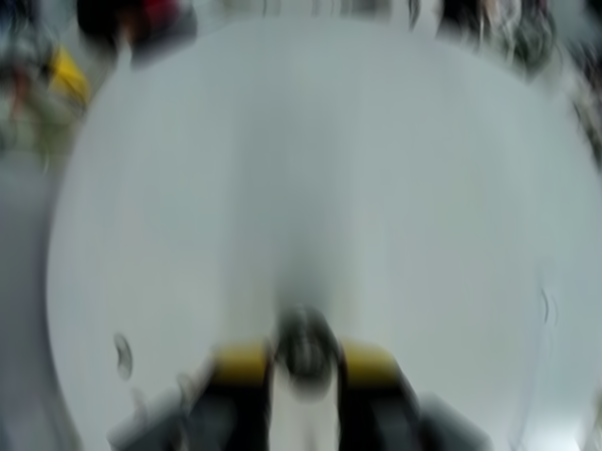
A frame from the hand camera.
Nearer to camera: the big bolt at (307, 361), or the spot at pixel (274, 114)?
The big bolt at (307, 361).
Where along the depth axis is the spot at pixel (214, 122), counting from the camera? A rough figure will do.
Around 0.20 meters.
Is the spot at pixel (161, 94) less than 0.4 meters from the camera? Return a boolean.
True
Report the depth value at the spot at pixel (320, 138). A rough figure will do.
Around 0.19 meters.
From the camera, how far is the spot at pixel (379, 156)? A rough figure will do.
Around 0.19 meters.
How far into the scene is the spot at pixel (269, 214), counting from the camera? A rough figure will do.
Around 0.17 meters.
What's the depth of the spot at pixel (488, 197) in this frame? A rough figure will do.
Around 0.19 meters.
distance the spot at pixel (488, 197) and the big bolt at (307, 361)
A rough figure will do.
Around 0.23 meters.
